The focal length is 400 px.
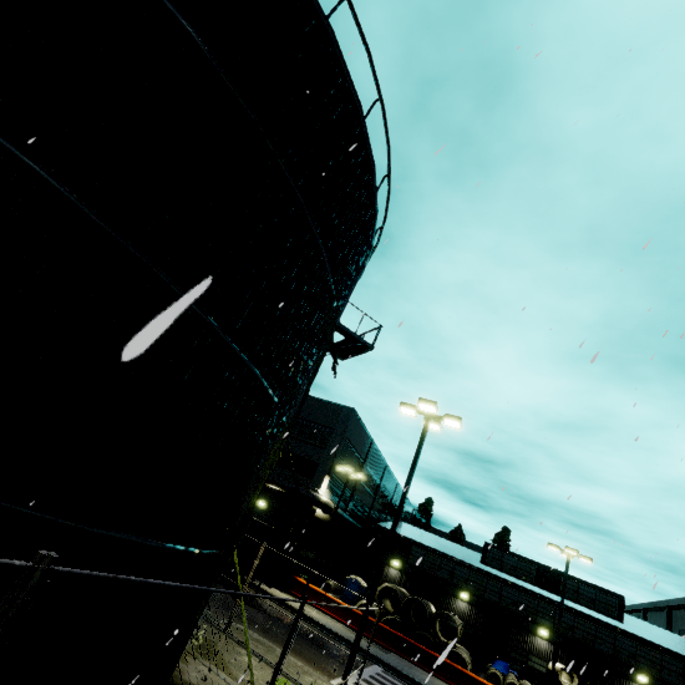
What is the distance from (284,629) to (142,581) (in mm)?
20085

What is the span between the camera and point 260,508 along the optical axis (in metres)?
33.2

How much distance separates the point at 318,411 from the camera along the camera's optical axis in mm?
36626

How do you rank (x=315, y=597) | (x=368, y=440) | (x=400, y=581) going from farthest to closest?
(x=368, y=440), (x=400, y=581), (x=315, y=597)

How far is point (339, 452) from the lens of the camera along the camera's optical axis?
3432cm

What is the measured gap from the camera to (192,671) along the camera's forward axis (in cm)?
948

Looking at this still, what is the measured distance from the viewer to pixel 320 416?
36.3 metres

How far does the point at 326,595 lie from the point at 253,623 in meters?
12.7

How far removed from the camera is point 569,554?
2589cm

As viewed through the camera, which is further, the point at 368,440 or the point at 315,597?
the point at 368,440

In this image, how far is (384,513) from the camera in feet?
169

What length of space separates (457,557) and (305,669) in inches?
1005

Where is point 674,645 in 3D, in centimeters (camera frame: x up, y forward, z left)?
(-2356, 3104, -2500)

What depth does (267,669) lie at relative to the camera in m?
12.5

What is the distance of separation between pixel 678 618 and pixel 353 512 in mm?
44074

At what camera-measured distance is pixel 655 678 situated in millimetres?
28336

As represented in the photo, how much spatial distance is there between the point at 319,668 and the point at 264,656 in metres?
3.66

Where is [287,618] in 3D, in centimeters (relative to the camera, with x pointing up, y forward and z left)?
(-1580, 2179, 314)

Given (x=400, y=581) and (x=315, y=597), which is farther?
(x=400, y=581)

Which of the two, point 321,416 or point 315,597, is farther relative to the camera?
point 321,416

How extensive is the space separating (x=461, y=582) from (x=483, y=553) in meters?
4.45

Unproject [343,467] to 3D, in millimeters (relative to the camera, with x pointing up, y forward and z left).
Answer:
(-10995, 32763, 41)

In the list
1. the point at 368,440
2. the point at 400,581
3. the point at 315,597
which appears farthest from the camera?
the point at 368,440
